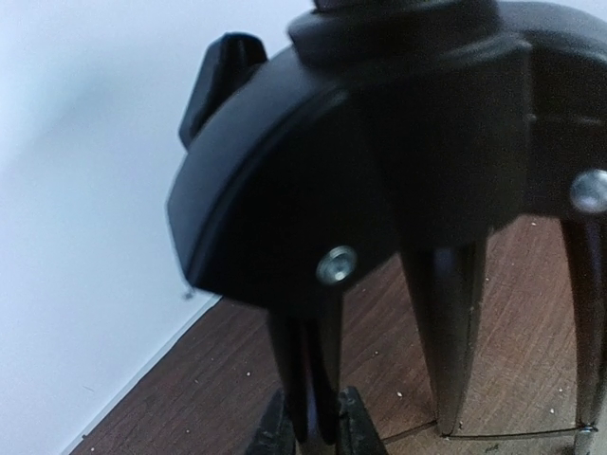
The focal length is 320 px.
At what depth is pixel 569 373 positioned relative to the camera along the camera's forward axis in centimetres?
21.5

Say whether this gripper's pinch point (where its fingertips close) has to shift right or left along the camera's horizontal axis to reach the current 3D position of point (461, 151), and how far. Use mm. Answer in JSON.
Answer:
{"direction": "right", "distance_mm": 19}

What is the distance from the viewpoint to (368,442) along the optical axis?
0.063 m

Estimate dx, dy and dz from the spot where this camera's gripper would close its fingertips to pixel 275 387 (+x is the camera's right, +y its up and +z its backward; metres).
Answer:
(-0.042, -0.116, -0.239)

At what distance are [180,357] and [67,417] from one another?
0.253 m

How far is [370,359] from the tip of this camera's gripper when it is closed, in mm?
242

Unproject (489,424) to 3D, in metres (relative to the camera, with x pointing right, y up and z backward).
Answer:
(0.160, -0.168, -0.223)

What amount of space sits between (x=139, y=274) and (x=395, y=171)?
44.0 cm

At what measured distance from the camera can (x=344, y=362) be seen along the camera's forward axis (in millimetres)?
325

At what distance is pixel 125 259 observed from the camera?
1.243ft

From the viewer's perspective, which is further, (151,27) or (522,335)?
(151,27)

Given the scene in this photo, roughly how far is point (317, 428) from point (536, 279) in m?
0.332

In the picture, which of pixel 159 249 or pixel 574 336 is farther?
pixel 159 249

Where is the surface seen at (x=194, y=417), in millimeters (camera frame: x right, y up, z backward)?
(-145, -224, -335)

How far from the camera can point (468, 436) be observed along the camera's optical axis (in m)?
0.224

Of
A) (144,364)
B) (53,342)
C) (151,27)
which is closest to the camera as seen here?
(151,27)

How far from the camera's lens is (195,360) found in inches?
15.63

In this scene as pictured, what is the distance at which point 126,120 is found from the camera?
326 millimetres

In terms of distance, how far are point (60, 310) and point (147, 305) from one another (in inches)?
5.18

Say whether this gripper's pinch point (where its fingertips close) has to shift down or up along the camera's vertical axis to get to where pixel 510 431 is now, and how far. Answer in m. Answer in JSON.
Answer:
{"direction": "down", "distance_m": 0.120}

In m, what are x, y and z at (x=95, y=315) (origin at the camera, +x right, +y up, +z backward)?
(-0.302, -0.109, -0.367)

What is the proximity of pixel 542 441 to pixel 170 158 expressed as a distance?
0.514 metres

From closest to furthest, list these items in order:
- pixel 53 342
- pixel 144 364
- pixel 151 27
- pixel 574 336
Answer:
1. pixel 574 336
2. pixel 151 27
3. pixel 53 342
4. pixel 144 364

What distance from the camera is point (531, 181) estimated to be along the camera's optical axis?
1.65 inches

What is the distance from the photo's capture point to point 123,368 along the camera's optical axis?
0.413 meters

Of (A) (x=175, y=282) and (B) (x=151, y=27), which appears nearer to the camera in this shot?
(B) (x=151, y=27)

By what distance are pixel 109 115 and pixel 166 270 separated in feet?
0.742
